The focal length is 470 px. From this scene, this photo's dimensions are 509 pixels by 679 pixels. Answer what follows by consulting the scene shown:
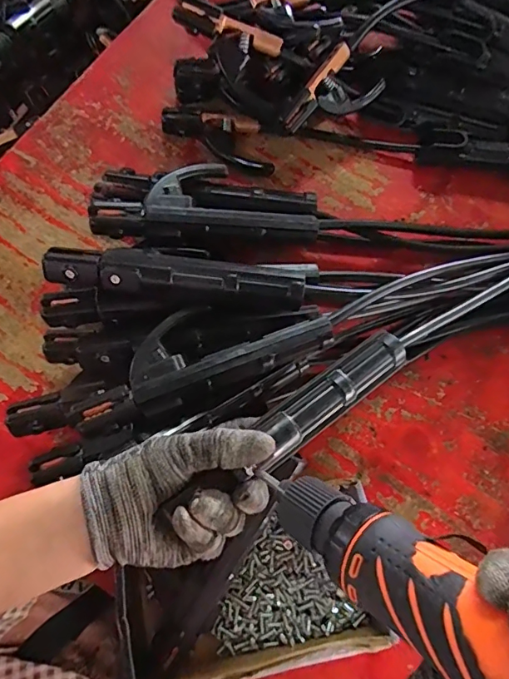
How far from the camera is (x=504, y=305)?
1.504ft

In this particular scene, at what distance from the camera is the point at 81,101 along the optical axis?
528mm

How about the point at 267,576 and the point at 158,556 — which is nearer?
the point at 158,556

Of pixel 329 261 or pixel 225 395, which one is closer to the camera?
pixel 225 395

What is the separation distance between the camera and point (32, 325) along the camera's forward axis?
1.514ft

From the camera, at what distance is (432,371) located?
464 millimetres

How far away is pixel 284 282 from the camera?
36.6cm

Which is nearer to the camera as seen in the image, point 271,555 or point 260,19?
point 271,555

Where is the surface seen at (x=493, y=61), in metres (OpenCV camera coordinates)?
(0.244, -0.283, 0.483)

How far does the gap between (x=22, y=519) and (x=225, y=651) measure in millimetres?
219

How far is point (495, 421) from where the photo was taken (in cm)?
45.4

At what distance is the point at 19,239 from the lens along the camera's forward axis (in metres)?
0.486

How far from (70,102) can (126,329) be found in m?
0.310

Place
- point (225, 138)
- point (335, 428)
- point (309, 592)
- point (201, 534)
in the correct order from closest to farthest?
point (201, 534)
point (309, 592)
point (335, 428)
point (225, 138)

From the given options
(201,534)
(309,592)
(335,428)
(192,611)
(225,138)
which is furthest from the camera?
(225,138)

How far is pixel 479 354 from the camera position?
1.550 feet

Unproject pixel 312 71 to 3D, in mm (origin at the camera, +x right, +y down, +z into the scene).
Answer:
(57, -262, 463)

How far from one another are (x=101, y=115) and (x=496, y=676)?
1.877ft

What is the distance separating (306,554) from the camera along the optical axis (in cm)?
40.1

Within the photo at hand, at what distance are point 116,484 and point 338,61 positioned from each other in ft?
1.414

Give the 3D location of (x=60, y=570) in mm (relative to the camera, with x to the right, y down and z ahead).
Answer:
(-113, 134, 275)

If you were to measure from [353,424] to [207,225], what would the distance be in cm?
22.8

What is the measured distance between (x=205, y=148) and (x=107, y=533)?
1.336 feet
